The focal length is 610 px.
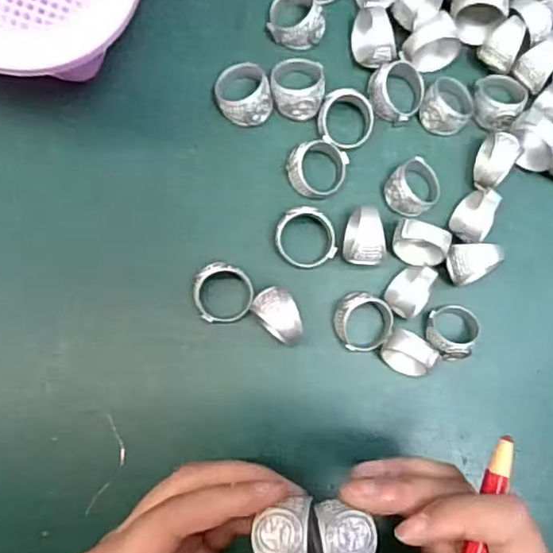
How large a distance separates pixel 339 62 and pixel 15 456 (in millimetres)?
234

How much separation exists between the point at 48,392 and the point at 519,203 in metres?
0.238

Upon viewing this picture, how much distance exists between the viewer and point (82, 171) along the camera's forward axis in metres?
0.302

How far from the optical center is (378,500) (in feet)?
0.623

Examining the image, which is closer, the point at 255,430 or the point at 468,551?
the point at 468,551

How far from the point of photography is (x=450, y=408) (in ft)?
0.930

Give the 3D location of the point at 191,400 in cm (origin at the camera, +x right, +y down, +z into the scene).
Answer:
(-3.8, 5.7, 28.4)

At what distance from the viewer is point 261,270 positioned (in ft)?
0.971

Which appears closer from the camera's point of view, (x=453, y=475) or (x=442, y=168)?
(x=453, y=475)

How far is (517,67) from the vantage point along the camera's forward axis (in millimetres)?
297

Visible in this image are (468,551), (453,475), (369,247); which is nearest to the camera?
(468,551)

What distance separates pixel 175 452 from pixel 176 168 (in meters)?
0.131

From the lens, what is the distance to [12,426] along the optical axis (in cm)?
28.1

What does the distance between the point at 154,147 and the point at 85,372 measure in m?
0.108

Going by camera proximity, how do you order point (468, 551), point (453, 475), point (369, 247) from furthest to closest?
point (369, 247), point (453, 475), point (468, 551)

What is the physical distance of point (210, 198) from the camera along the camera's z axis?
30.0cm

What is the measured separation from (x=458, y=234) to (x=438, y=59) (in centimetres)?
8.7

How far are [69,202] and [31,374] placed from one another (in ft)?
0.261

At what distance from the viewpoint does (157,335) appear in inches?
11.41

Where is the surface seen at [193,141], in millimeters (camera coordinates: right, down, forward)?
(-37, -61, 305)

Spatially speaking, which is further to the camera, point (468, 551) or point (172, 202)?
point (172, 202)

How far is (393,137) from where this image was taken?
307mm

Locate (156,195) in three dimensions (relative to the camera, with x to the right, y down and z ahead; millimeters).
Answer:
(-54, -35, 301)
